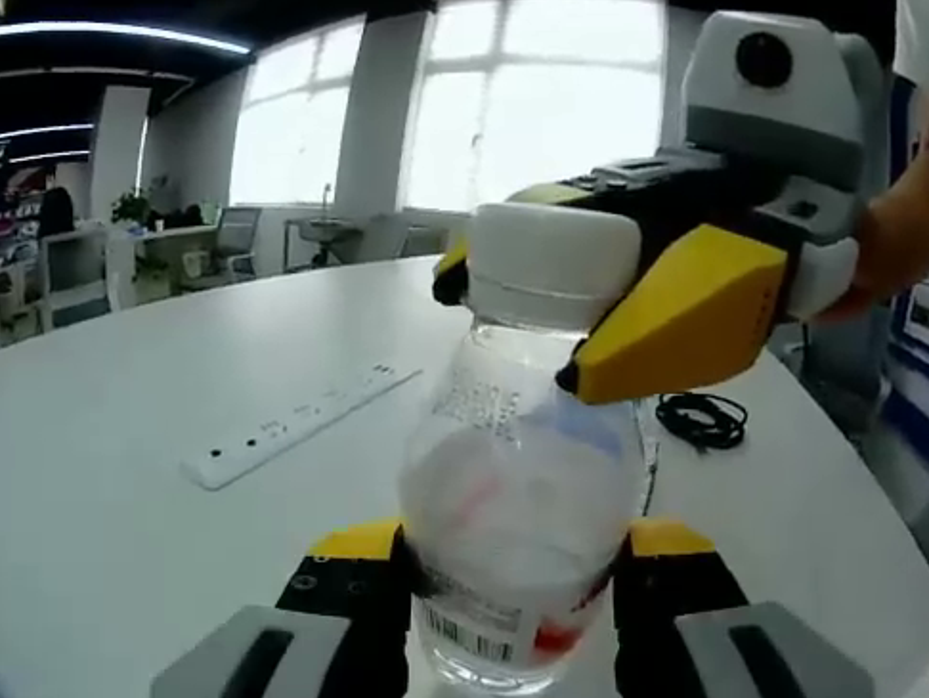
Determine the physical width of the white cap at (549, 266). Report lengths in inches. 0.8 inches
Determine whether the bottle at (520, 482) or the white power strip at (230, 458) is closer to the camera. the bottle
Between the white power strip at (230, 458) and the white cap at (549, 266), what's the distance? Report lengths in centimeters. 30.3 centimeters
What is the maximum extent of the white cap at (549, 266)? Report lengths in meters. 0.029 meters
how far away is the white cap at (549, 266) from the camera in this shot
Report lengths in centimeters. 6.5 centimeters
